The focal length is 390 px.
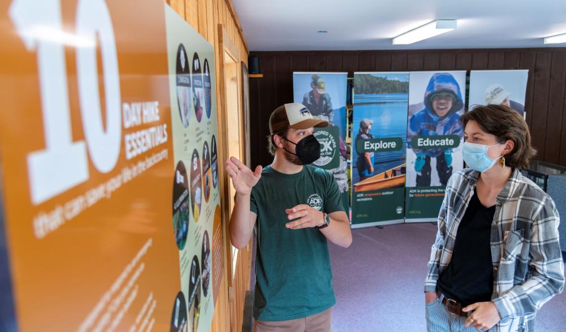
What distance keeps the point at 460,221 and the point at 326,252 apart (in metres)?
0.64

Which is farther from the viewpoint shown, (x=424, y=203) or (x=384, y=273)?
(x=424, y=203)

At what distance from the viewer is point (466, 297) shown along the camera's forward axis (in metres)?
1.73

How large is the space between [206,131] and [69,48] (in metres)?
0.85

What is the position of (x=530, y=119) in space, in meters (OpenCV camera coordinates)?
(3.97, -0.75, 6.26)

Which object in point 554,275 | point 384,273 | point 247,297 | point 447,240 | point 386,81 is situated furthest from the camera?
point 386,81

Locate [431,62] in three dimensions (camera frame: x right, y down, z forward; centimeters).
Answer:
(230, -160, 605)

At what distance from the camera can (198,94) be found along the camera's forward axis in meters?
1.11

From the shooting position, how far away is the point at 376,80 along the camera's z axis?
5.36m

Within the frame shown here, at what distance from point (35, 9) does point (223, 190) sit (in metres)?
1.42

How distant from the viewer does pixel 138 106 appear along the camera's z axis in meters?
0.60

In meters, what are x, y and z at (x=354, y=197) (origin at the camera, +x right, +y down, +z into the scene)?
(1.00, 0.45, 5.49)

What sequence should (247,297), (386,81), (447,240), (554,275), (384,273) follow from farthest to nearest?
(386,81) → (384,273) → (247,297) → (447,240) → (554,275)

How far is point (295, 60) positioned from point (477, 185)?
4.34 metres

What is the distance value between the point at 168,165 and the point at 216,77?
91 cm

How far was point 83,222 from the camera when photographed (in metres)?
0.41

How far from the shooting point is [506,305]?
160 centimetres

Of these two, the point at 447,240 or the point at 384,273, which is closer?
the point at 447,240

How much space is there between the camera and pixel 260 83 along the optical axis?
5.75m

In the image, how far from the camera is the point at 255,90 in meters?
5.75

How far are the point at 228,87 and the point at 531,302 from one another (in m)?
2.29

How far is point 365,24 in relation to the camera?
3.65 metres
